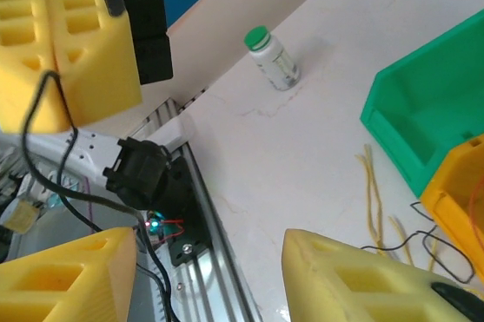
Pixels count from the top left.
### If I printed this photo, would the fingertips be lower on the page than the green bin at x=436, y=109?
Yes

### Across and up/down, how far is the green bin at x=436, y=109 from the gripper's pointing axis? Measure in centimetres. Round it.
26 centimeters right, 9 centimeters down

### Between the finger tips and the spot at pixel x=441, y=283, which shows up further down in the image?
The spot at pixel x=441, y=283

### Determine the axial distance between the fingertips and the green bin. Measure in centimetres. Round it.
About 28 centimeters

